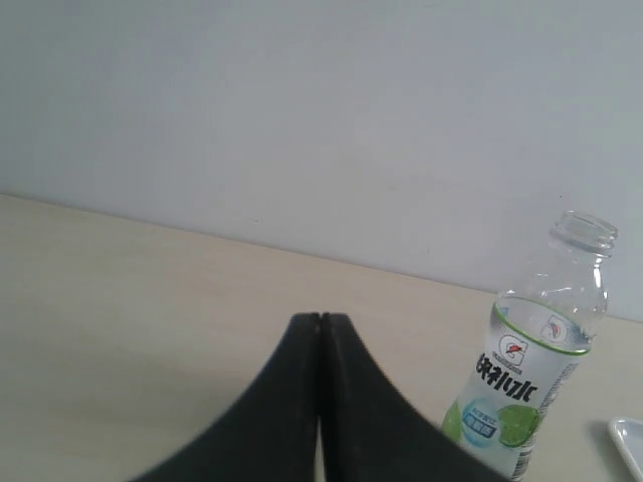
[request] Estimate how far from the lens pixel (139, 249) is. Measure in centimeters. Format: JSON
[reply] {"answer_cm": 62.5}
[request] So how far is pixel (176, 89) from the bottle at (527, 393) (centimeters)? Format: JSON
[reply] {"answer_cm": 51.7}
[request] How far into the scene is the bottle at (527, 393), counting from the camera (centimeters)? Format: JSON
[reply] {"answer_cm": 35.7}
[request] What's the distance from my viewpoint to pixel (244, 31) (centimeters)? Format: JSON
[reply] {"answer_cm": 60.0}
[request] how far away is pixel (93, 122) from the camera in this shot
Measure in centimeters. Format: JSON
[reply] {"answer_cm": 64.9}
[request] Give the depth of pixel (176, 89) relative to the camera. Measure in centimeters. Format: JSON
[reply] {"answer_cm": 63.1}
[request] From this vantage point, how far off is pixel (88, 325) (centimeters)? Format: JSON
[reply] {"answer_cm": 46.7}
